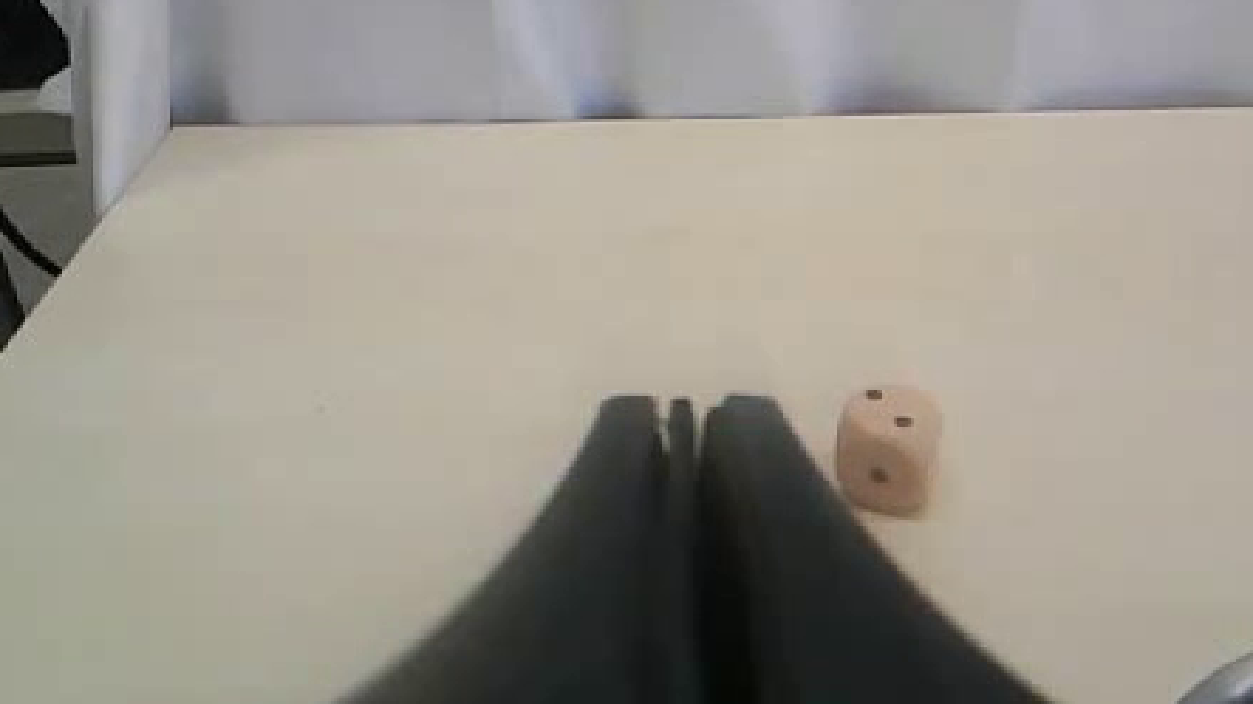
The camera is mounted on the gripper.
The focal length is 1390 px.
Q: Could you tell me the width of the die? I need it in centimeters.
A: 2.9 centimetres
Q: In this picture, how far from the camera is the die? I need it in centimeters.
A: 42.3 centimetres
